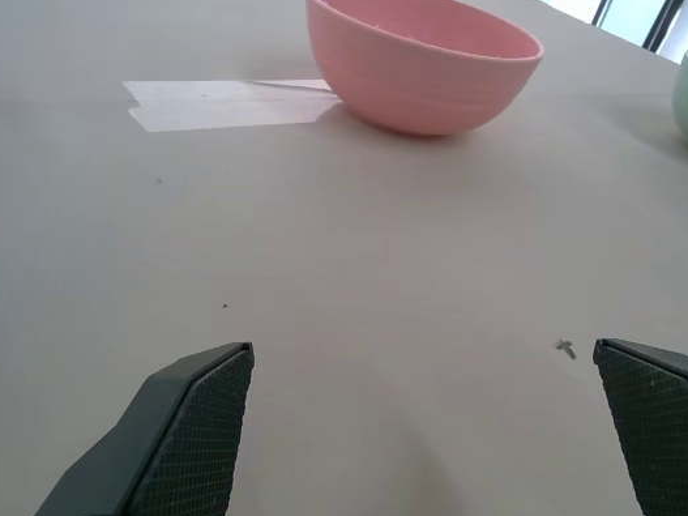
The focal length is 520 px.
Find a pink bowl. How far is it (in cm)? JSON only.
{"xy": [423, 60], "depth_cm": 24.7}
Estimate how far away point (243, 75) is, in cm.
32.7
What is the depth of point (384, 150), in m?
0.284
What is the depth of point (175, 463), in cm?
6.7
